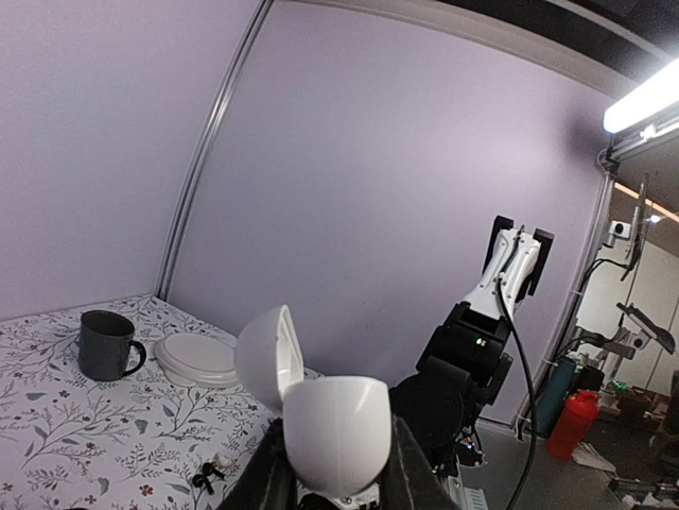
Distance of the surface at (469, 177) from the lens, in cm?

Its depth is about 80.2 cm.

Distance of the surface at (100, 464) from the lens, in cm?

Its depth is about 30.6 cm.

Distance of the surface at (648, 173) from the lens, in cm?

Its depth is about 61.7 cm.

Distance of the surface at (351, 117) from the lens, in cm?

Its depth is about 85.1 cm.

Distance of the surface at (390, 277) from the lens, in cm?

Its depth is about 84.0 cm.

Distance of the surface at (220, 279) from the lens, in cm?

Its depth is about 92.1 cm.

